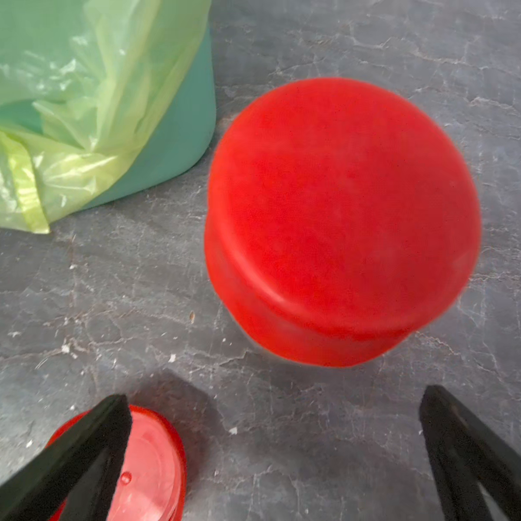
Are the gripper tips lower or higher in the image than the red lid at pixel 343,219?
lower
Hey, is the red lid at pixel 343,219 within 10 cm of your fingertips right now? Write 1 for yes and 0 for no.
1
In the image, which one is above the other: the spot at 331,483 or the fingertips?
the fingertips
